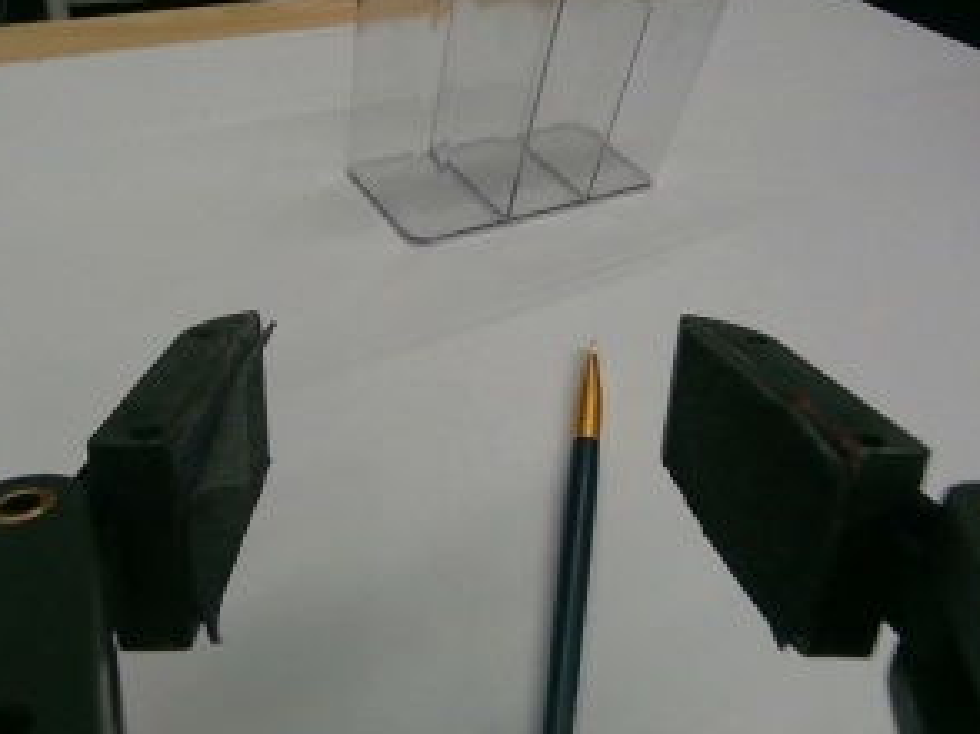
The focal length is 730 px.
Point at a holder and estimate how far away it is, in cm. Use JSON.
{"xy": [535, 35], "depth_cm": 22.9}
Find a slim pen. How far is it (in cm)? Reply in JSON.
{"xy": [575, 548], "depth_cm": 17.9}
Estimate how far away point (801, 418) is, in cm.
7.5
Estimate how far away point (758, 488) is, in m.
0.08
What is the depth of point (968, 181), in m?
0.36
